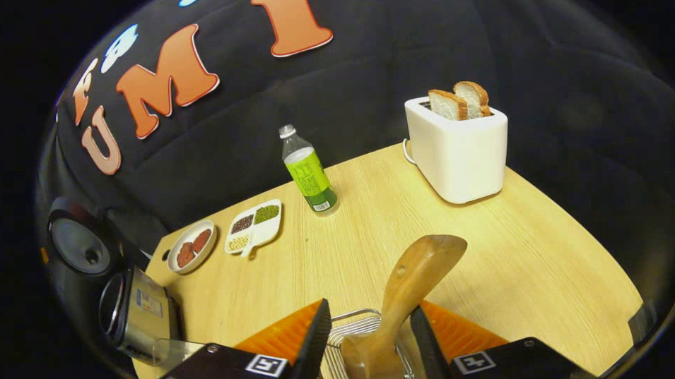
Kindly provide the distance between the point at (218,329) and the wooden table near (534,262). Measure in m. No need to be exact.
0.52 m
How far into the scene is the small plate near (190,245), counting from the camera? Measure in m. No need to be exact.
0.55 m
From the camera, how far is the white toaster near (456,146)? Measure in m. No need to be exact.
0.28 m
